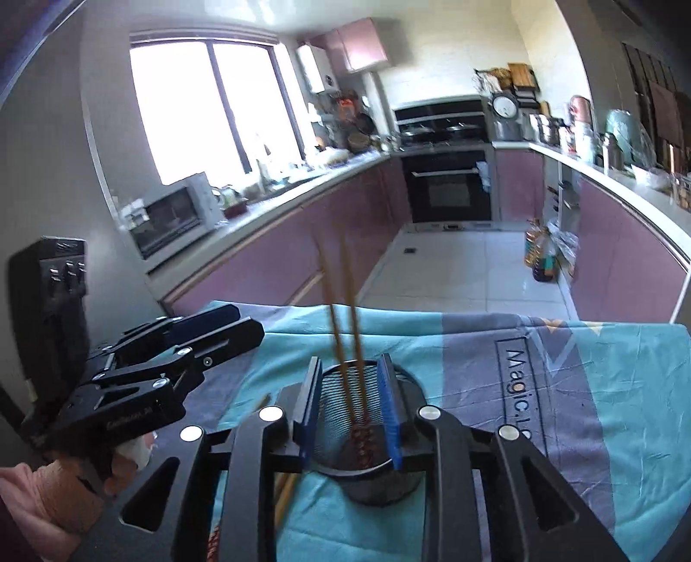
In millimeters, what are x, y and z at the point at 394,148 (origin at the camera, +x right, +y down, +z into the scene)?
(437, -1431, 2218)

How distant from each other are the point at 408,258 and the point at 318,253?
1.047 meters

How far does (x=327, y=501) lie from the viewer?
178 mm

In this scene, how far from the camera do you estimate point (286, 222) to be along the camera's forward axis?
1.026m

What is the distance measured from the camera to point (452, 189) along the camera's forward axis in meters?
2.048

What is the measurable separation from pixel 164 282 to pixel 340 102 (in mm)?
2550

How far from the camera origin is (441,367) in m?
0.267

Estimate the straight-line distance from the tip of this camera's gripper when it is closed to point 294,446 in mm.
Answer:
64

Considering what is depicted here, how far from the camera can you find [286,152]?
1971mm

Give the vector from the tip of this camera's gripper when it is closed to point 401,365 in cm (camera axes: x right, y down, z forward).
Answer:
(5.7, 3.7, 15.3)

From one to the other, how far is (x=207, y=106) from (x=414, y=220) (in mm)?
2009

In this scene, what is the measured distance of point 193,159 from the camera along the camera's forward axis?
4.015 ft

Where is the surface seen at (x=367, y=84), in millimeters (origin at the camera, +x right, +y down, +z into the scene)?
(196, -2217, 2077)

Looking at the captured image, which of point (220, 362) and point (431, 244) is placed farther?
point (431, 244)

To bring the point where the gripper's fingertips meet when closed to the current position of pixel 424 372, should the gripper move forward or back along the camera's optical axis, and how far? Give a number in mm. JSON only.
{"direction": "forward", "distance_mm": 140}

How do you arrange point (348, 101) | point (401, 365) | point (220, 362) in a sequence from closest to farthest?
point (220, 362)
point (401, 365)
point (348, 101)

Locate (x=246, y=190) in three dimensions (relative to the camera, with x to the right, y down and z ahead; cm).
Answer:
(-60.1, -64.0, 139.7)

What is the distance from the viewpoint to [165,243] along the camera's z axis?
747 mm

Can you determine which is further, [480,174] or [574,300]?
[480,174]

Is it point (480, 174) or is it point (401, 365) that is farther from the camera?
point (480, 174)

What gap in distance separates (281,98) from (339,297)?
189.7 centimetres

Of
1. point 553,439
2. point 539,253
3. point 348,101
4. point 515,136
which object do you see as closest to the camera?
point 553,439

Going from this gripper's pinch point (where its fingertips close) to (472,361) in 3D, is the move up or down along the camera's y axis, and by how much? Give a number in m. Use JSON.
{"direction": "down", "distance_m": 0.031}

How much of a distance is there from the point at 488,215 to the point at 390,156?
3.331ft

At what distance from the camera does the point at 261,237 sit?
2.979ft

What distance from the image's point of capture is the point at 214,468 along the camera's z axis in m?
0.060

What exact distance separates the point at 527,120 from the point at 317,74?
76.94 inches
